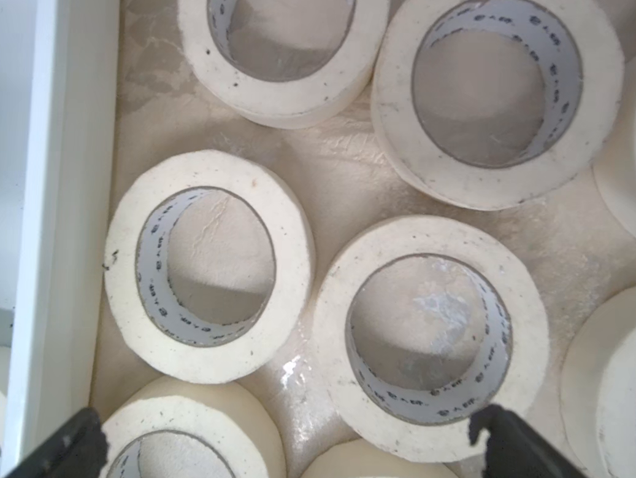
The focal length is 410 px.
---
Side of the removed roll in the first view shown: left.
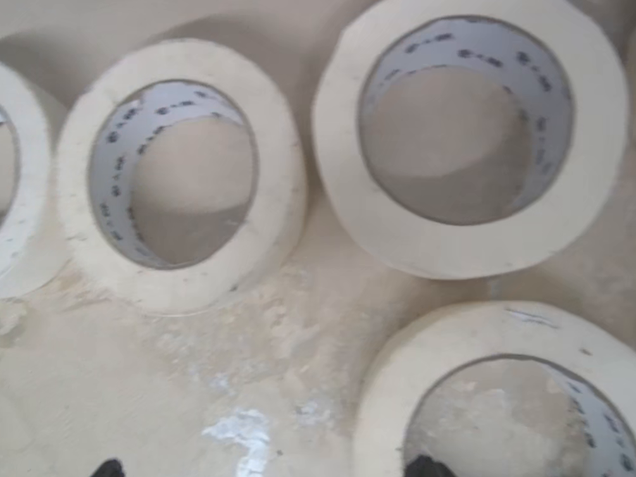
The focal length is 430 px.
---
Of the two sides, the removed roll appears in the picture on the left.
